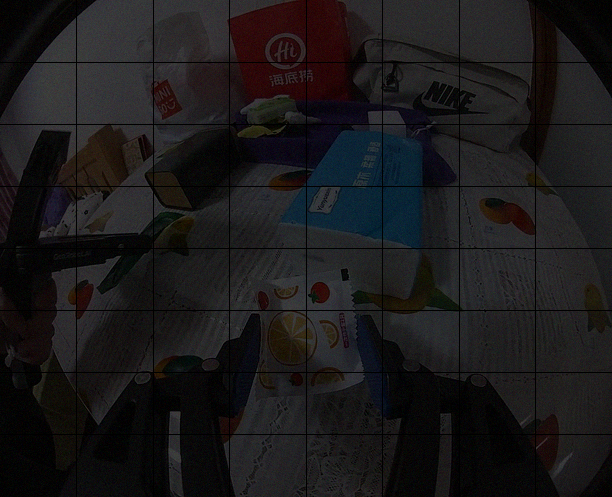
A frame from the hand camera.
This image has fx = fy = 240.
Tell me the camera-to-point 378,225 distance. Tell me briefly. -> Approximately 129 mm.
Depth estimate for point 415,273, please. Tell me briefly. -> Point 415,273 sits about 132 mm away.
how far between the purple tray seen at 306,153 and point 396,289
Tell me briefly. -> It's about 207 mm.
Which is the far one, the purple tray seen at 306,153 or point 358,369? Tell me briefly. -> The more distant is the purple tray seen at 306,153.
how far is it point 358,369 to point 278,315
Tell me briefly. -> I'd say 49 mm.
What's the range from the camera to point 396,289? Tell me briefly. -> I'd estimate 151 mm.
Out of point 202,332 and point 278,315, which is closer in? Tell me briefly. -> It looks like point 278,315 is nearer.
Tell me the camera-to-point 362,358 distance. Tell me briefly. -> Point 362,358 sits about 102 mm away.
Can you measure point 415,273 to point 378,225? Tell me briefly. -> Somewhere around 37 mm.
